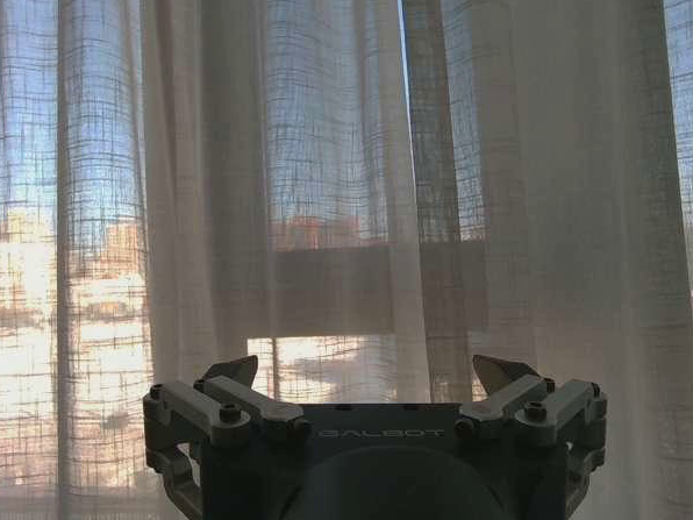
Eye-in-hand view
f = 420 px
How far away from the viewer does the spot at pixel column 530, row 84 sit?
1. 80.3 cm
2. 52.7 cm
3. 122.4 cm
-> 2.
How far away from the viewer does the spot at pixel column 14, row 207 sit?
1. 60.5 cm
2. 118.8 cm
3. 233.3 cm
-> 1.
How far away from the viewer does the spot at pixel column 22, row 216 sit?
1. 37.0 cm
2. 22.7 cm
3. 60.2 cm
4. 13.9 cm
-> 3.
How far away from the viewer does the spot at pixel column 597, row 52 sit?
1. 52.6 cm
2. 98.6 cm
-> 1.
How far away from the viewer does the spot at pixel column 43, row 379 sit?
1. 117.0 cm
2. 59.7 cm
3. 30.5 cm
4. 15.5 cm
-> 2.
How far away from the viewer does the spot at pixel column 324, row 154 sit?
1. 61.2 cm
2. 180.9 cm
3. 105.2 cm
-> 1.
